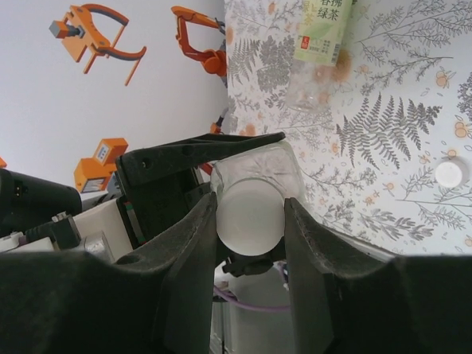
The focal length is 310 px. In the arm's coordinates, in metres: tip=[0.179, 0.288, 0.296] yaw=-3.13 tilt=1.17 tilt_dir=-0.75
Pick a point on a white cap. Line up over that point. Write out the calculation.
White cap: at (251, 219)
Going straight down, the gripper lands: right of the picture
Offset right in the picture ≈ 0.010 m, after correcting for the viewing angle (in raw pixels, the point is left of the landing spot)
Offset up in the picture ≈ -0.004 m
Picture right, in the arm's axes = (cos(yaw), sin(yaw)) = (cos(-3.13), sin(-3.13)) = (-1.000, -0.012)
Picture up, in the arm's axes = (-sin(yaw), cos(yaw)) = (0.012, -1.000)
Move = offset right · picture right + offset up · picture up = 0.010 · (-1.000, -0.012) + (-0.004) · (0.012, -1.000) = (-0.010, 0.004) m
Goal = tip + move = (0.179, 0.288) + (-0.010, 0.004) = (0.169, 0.292) m
Length of the move = √((-0.010)² + 0.004²) = 0.011 m
Lined up to begin with (within 0.02 m)? 0.011 < 0.02, so yes
